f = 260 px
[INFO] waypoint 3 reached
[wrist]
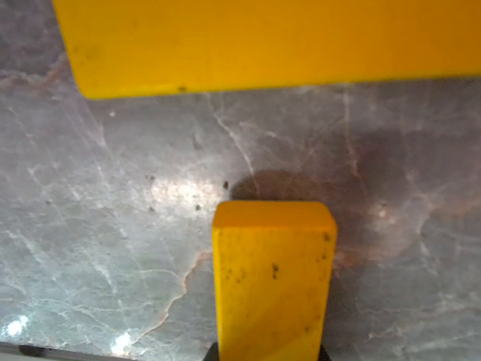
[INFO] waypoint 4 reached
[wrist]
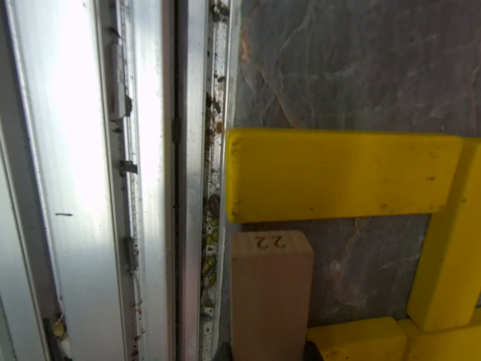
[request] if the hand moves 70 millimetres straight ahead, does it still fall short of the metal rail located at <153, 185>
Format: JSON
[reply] {"answer": false}
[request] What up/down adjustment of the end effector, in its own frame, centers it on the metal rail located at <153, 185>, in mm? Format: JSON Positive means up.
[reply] {"up_mm": 52}
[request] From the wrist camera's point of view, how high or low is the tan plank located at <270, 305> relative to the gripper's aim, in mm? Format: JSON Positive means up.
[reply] {"up_mm": 26}
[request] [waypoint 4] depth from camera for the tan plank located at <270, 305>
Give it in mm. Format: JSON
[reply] {"answer_mm": 83}
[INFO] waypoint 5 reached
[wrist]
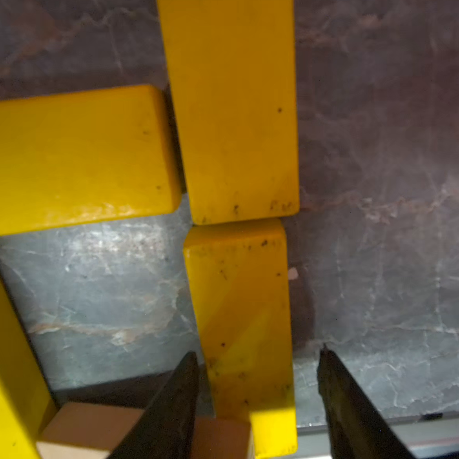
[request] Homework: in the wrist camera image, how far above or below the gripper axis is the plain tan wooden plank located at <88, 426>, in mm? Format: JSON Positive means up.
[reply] {"up_mm": -18}
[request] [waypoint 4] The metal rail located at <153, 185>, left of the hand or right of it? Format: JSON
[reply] {"answer": "left"}
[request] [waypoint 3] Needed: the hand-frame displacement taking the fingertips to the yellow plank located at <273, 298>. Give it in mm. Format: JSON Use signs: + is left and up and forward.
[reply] {"left_mm": -2, "up_mm": 36, "forward_mm": -9}
